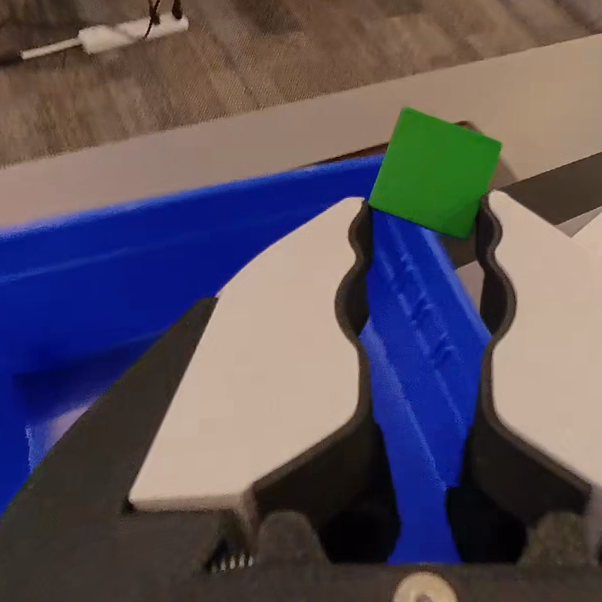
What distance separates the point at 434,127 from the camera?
124mm

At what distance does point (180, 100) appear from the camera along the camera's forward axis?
4.539 ft

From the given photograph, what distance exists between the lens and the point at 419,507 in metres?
0.28

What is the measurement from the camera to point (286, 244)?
10.9cm

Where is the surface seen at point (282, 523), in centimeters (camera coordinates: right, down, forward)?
(-0.1, 2.4, 6.4)

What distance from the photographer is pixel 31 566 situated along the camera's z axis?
0.07 metres

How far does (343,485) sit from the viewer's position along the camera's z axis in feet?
0.25

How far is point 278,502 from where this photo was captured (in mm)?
70

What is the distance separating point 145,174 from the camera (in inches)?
14.94

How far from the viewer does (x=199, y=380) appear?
8.4 centimetres
